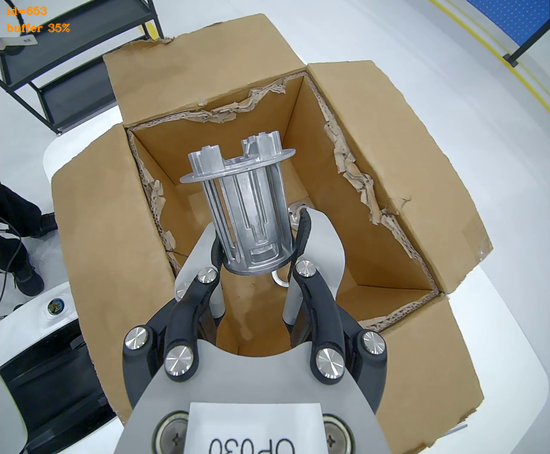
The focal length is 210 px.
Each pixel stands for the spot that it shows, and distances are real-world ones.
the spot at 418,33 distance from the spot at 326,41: 0.83 m
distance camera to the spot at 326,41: 1.36 m
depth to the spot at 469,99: 1.30 m
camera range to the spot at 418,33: 1.43 m
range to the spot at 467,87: 1.33 m
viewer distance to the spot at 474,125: 1.25 m
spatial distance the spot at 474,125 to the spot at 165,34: 2.23 m
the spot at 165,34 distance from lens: 1.37 m
